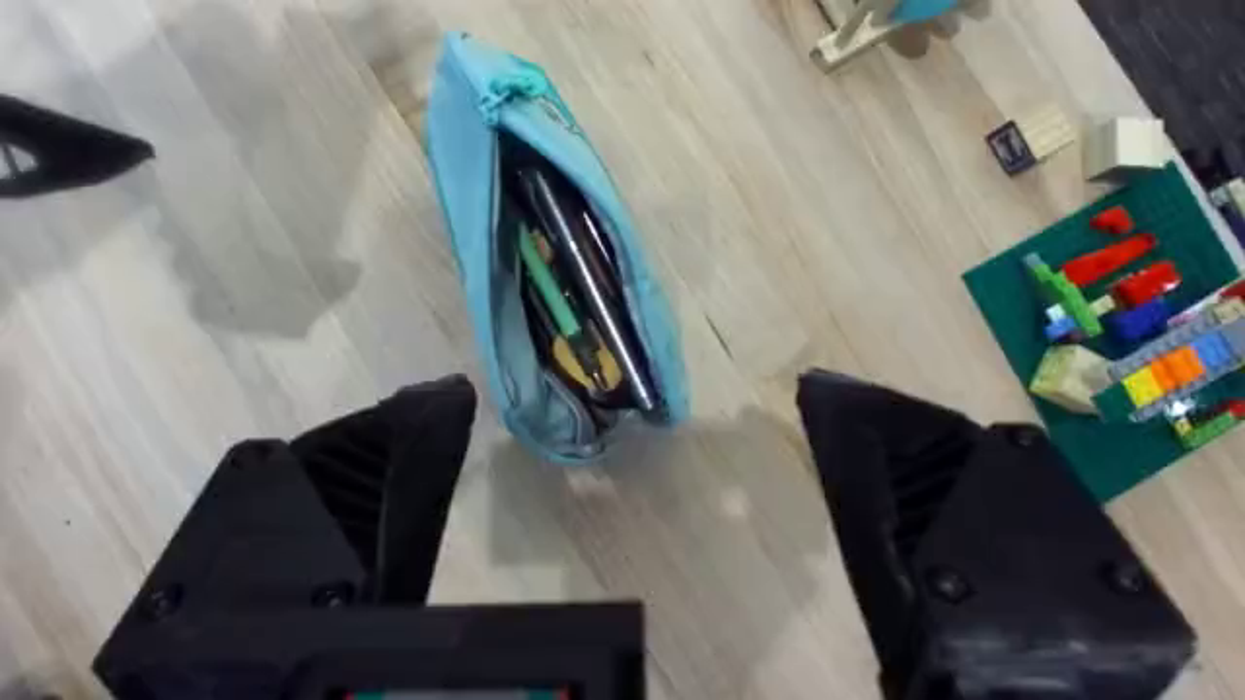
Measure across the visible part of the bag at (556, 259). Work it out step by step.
True size ≈ 20.6 cm
Edge pixels: (502, 53), (605, 446)
Apparent size = √((605 − 502)² + (446 − 53)²) = 406 px
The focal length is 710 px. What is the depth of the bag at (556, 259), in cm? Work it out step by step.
Depth = focal length × true size / apparent size = 710 × 20.6 / 406 = 36.0 cm
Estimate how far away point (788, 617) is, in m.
0.407
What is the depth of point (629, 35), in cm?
43.2
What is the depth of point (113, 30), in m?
0.412
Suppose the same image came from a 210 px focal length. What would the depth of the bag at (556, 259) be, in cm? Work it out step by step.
Depth = focal length × true size / apparent size = 210 × 20.6 / 406 = 10.7 cm
